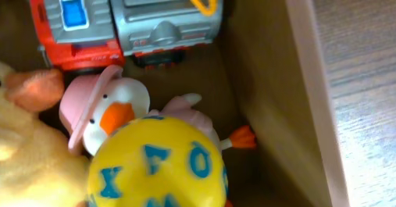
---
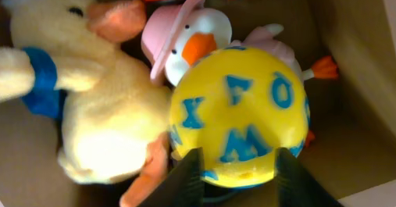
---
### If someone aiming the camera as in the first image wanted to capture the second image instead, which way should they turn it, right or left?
left

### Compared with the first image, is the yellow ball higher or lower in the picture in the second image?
higher

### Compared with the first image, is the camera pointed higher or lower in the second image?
lower

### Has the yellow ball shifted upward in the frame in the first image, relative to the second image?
no

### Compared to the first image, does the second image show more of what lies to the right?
no

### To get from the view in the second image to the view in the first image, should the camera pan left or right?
right

